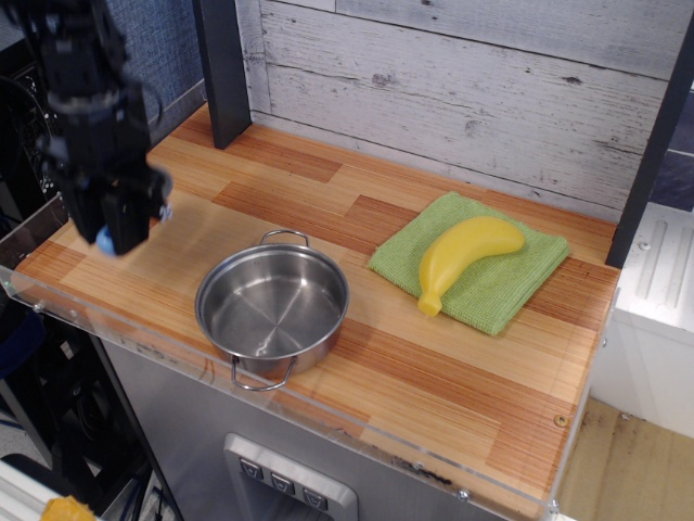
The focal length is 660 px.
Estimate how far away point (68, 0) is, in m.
0.321
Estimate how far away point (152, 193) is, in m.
0.409
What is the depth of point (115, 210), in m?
0.417
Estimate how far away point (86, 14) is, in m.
0.344
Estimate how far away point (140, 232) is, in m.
0.452
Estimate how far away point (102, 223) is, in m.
0.462
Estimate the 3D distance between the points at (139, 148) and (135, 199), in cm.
3.7
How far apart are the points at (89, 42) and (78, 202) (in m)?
0.114
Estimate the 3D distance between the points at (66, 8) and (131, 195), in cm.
12.4
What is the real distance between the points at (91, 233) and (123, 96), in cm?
10.5
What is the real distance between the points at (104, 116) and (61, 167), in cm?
7.3
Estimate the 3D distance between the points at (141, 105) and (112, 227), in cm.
8.1
